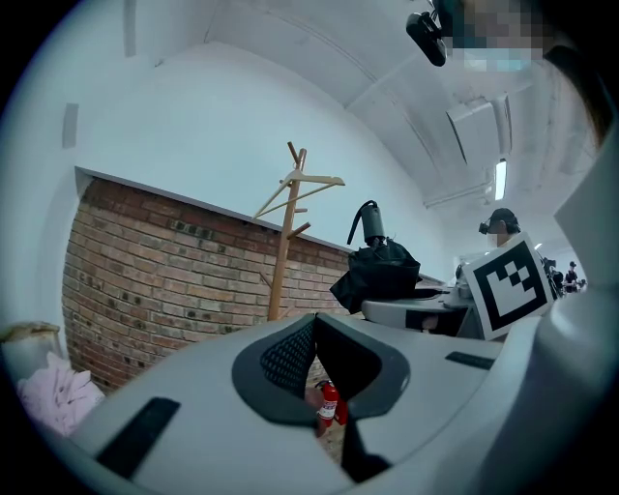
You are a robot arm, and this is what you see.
Of the umbrella located at x=378, y=271 and the spot at x=263, y=290, the lower depth value goes to the umbrella located at x=378, y=271.
Of the spot at x=262, y=196 and the stand located at x=281, y=254, the lower depth value goes to the stand located at x=281, y=254.
Of the spot at x=336, y=276 and the spot at x=442, y=252, the lower depth value goes to the spot at x=336, y=276.
Of the spot at x=404, y=214 and the spot at x=282, y=131, the lower depth value goes to the spot at x=282, y=131.
The depth of the spot at x=353, y=146 is 123.6 cm.
Straight-line distance, the spot at x=263, y=290 to the umbrella located at x=378, y=271: 73.1 cm.
